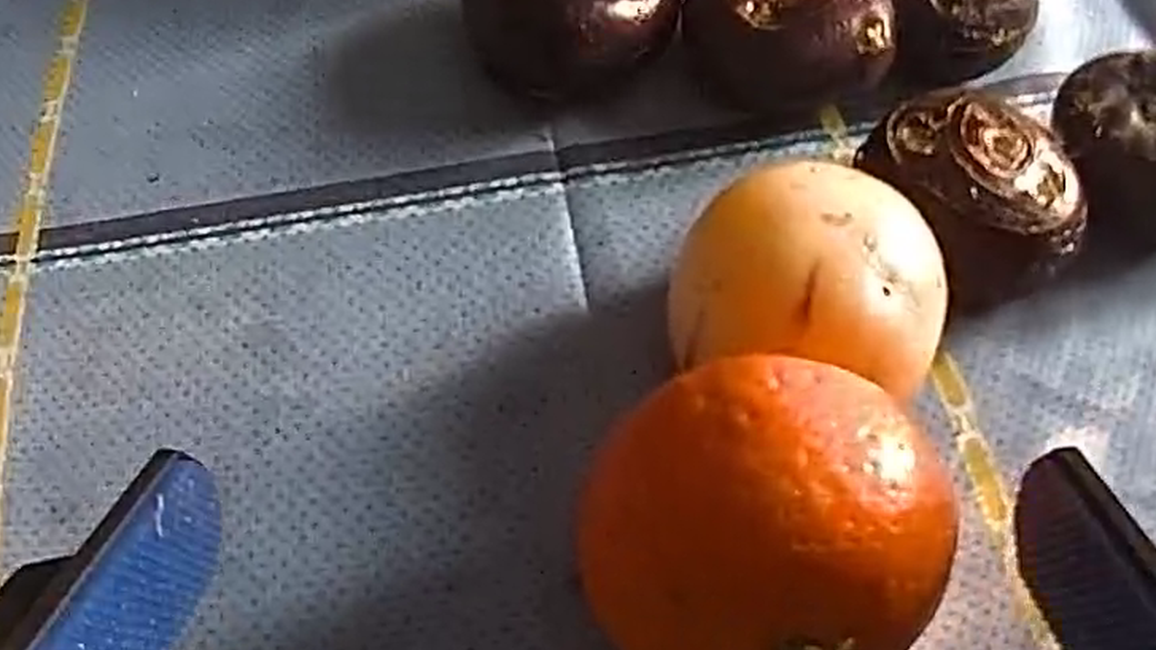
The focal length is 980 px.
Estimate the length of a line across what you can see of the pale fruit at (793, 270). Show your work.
True span ≈ 4.0 cm
Edge pixels: (677, 253), (948, 294)
Apparent span = √((948 - 677)² + (294 - 253)²) = 274 px
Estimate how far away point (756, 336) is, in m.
0.13
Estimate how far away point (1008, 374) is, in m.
0.15
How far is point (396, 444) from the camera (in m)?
0.14
